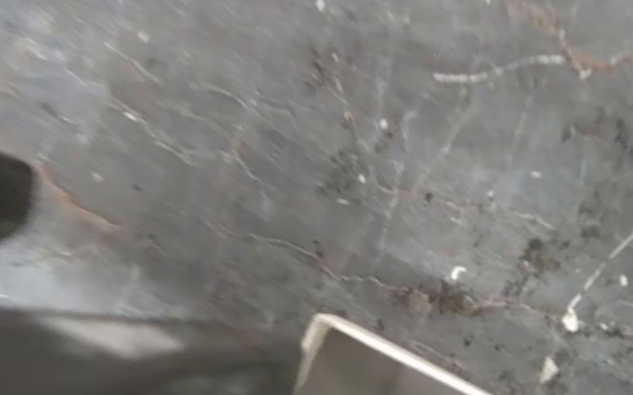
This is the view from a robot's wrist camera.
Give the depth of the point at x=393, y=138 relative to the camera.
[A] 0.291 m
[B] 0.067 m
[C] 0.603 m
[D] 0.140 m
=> [D] 0.140 m
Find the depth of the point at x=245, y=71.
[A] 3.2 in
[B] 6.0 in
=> [B] 6.0 in
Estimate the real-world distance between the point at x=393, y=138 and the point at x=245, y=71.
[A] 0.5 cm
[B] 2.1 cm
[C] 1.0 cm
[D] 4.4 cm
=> [D] 4.4 cm
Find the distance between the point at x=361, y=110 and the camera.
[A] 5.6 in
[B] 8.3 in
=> [A] 5.6 in
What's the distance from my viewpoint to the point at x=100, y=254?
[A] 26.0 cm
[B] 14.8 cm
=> [B] 14.8 cm
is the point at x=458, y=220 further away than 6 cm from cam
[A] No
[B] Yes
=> [B] Yes
